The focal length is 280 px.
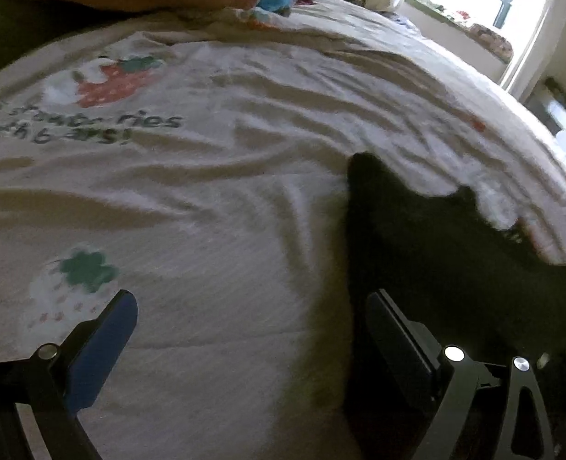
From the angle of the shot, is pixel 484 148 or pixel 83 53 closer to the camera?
pixel 83 53

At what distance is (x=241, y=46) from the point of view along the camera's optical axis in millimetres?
335

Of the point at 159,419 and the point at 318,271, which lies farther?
the point at 318,271

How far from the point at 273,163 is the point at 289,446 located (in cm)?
19.2

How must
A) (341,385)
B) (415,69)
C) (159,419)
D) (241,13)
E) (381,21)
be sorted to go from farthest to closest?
(381,21), (415,69), (241,13), (341,385), (159,419)

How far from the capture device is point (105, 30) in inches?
10.24

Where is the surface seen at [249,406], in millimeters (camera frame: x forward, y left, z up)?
(120, 14, -88)

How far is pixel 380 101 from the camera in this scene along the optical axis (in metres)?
0.346

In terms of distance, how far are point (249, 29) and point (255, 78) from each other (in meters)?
0.142

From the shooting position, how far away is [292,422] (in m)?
0.121

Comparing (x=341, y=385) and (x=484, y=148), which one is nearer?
(x=341, y=385)

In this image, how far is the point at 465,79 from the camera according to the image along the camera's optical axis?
79.7 centimetres

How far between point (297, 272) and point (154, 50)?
32.5 centimetres

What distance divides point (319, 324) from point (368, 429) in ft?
0.232

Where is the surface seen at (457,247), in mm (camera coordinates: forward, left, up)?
(199, -144, -16)

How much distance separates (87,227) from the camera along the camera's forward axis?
0.143 metres

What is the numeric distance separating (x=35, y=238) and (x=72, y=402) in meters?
0.131

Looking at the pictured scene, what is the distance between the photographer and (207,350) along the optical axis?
0.131 m

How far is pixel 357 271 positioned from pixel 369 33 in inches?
33.39

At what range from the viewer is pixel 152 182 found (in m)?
0.175

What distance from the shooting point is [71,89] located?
0.689ft

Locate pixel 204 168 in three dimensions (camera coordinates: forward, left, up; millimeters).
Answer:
(195, 56, 45)

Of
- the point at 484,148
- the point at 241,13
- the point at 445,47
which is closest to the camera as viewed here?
the point at 241,13
